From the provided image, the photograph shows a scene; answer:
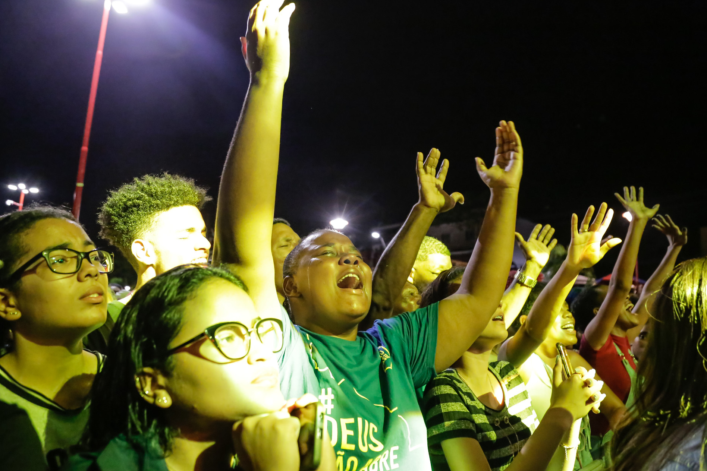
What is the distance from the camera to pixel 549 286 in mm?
3438

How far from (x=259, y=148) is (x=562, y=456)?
2.31 m

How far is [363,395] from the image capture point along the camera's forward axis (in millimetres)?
1973

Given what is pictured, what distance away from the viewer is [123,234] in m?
3.34

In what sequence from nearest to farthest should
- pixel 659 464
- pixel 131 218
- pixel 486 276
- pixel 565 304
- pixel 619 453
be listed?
pixel 659 464 → pixel 619 453 → pixel 486 276 → pixel 131 218 → pixel 565 304

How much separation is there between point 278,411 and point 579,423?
1.93 meters

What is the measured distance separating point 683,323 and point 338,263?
142cm

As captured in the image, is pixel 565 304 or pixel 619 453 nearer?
pixel 619 453

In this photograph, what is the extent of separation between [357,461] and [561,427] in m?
0.97

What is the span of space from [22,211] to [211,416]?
50.5 inches

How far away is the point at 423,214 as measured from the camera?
2951mm

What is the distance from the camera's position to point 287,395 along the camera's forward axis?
1.79m

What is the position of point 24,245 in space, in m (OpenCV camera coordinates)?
(-1.25, 0.04, 1.78)

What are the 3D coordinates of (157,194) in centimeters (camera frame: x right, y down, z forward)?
(-139, -29, 334)

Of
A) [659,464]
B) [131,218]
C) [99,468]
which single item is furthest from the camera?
[131,218]

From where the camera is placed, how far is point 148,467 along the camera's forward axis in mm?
1243

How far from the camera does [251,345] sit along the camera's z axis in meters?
1.34

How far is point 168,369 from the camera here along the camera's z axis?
1305mm

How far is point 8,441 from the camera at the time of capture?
1.40 metres

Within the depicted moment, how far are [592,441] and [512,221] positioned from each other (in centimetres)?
311

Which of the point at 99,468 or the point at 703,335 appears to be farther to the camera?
the point at 703,335

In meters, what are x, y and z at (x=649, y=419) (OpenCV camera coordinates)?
(1.12, 0.69, 1.82)

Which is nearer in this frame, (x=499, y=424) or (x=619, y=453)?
(x=619, y=453)
